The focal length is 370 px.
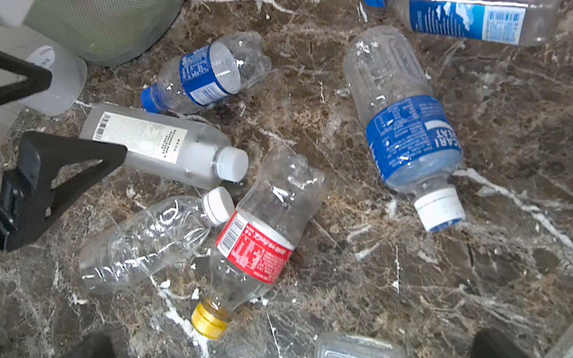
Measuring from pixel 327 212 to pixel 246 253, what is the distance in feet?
0.284

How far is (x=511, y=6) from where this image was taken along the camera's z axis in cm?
27.0

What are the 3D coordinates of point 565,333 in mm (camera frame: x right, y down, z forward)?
(174, 89, 236)

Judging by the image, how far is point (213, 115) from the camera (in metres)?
0.429

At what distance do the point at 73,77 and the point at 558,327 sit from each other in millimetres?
603

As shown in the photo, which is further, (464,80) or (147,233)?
(147,233)

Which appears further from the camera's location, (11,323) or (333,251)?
(11,323)

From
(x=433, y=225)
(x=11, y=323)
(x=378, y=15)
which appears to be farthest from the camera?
(x=11, y=323)

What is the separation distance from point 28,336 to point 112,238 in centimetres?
17.9

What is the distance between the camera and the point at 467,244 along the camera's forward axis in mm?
292

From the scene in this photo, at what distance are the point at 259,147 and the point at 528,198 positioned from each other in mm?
246

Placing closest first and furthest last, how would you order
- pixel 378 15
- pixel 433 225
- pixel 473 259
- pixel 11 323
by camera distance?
pixel 433 225, pixel 473 259, pixel 378 15, pixel 11 323

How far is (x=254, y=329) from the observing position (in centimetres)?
34.4

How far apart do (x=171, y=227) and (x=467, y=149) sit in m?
0.285

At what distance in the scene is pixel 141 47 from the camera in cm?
49.7

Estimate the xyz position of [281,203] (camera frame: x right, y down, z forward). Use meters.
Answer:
(-0.004, 0.017, 0.305)

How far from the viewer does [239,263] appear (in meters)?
0.300

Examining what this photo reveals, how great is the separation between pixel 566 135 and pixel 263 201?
243 millimetres

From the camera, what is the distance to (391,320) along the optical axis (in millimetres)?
302

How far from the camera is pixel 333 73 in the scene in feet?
1.241

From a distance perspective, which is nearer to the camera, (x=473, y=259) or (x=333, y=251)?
(x=473, y=259)

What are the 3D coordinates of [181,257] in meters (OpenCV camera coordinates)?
(-0.109, 0.074, 0.394)

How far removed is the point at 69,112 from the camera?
0.534 m
